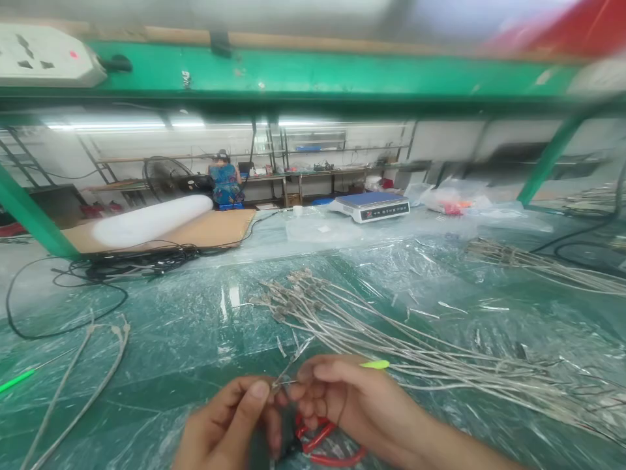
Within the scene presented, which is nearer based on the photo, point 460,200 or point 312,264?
point 312,264

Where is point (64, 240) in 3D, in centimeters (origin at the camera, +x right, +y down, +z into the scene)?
(-77.4, 2.5, 56.0)

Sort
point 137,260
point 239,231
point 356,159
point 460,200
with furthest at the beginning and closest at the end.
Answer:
point 356,159
point 460,200
point 239,231
point 137,260

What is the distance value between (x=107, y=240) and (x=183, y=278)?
1.187 ft

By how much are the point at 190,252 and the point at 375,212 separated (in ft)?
2.48

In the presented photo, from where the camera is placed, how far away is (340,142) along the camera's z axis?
350.1 cm

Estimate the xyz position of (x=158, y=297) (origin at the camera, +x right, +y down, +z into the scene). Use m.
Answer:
(-0.363, 0.193, 0.444)

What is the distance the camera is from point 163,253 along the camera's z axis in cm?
60.5

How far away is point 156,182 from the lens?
3.882ft

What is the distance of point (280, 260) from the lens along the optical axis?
0.61 metres

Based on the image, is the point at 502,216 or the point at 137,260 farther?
the point at 502,216

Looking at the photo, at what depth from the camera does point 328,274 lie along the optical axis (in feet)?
1.76

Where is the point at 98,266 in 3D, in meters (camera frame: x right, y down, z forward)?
(-0.634, 0.124, 0.543)

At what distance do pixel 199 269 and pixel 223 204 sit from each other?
2007 millimetres

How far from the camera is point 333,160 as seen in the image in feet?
11.20

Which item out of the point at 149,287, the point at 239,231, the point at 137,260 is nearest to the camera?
the point at 149,287

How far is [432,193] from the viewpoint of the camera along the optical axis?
1.07 m

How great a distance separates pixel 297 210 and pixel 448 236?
63.6 centimetres

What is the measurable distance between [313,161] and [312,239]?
3.03 m

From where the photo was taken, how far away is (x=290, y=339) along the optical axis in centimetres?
34.7

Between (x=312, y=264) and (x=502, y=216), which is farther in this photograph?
(x=502, y=216)

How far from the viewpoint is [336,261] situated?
1.998 feet

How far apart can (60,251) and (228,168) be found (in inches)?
81.83
